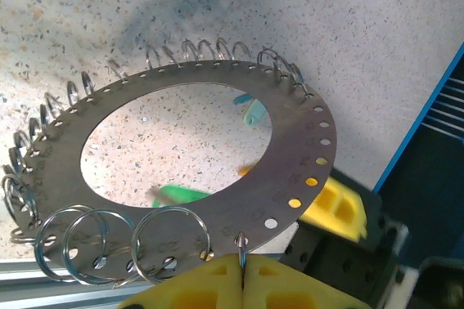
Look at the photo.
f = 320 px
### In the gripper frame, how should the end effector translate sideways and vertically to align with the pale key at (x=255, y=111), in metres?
It's 0.011 m to the right and 0.032 m down.

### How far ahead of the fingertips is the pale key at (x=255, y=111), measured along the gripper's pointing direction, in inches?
Close to 9.2 in.

